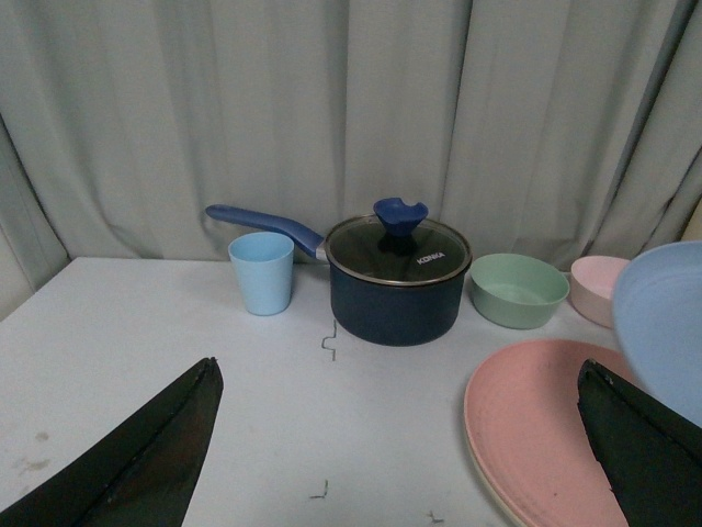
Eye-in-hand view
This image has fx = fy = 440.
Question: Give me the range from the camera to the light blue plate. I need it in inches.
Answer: Maybe 13.3 inches.

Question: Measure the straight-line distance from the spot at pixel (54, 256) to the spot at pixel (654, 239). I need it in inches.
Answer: Somewhere around 33.6 inches.

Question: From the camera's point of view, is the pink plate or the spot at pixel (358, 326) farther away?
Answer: Farther: the spot at pixel (358, 326)

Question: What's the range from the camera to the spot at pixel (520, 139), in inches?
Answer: I'd estimate 20.4 inches.

